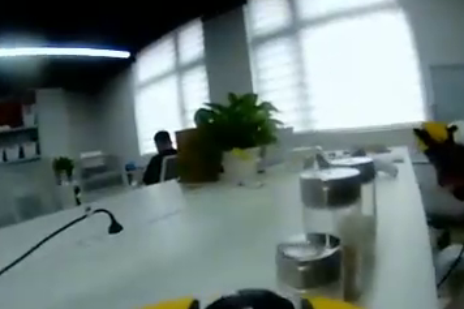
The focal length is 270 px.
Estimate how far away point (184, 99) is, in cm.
355.9
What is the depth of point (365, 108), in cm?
232.1
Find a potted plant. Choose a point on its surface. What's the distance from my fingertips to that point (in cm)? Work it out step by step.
Where the fingertips would meet: pixel (247, 285), depth: about 12.4 cm
Potted plant: pixel (240, 125), depth: about 109.8 cm
Forward = object depth - fingertip depth = 109.8 - 12.4 = 97.4 cm
Right of the fingertips: about -4.7 cm
Down from the fingertips: about -27.2 cm
Straight-line distance = sqrt(forward^2 + right^2 + down^2) = sqrt(97.4^2 + (-4.7)^2 + (-27.2)^2) = 101.2 cm
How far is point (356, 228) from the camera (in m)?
0.223
